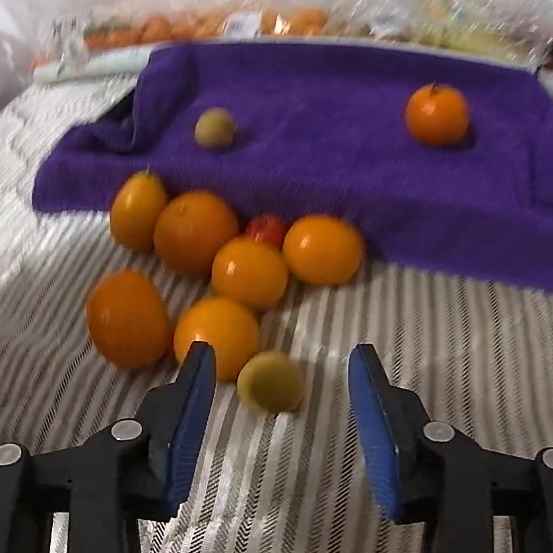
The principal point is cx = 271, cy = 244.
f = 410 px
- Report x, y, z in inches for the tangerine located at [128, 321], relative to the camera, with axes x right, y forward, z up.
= -2.4, 5.9, -1.1
